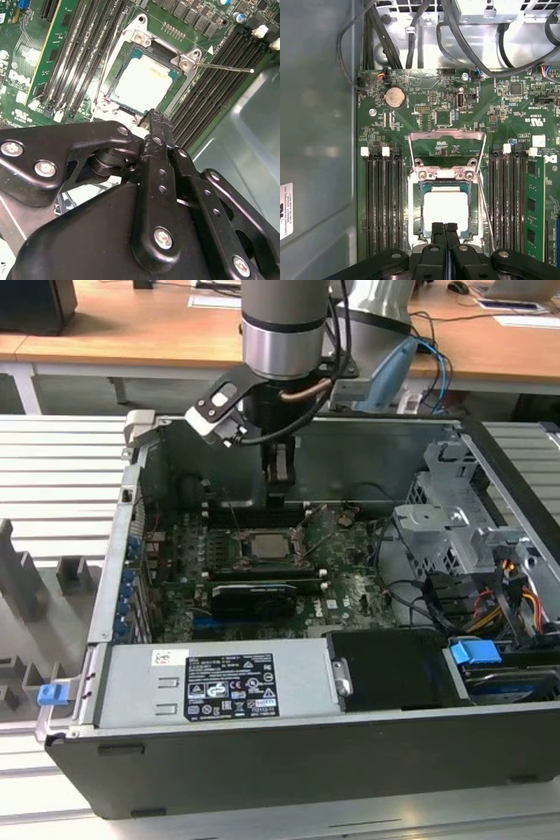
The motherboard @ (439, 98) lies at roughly 236 millimetres from the camera.
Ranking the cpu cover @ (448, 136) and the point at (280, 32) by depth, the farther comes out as the cpu cover @ (448, 136).
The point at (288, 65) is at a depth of 132 millimetres.
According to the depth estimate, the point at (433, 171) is 228 millimetres from the camera.
